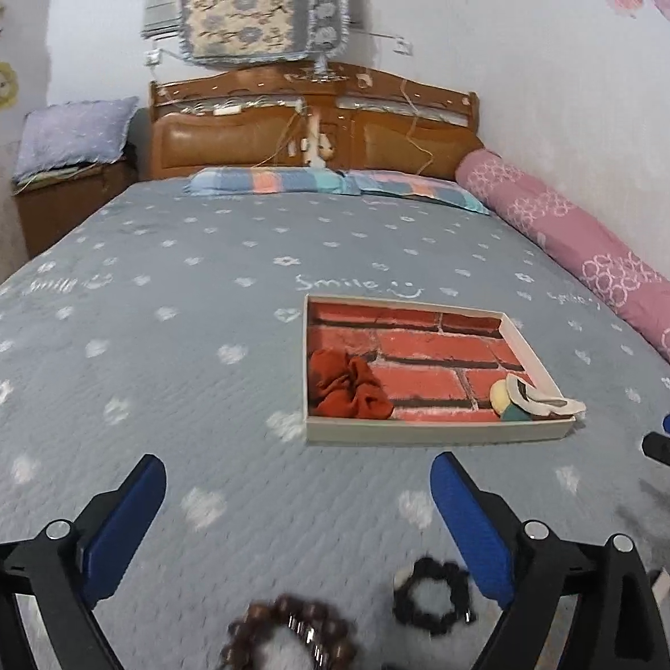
Input: Suppose the picture is mirrored left-to-right. Is the cream hair clip then to the left or right of the rust-red scrunchie?
Output: Left
Input: Suppose the image were accidentally flipped top-to-bottom. On which side of centre would the cream hair clip then be, right or left?
Output: Right
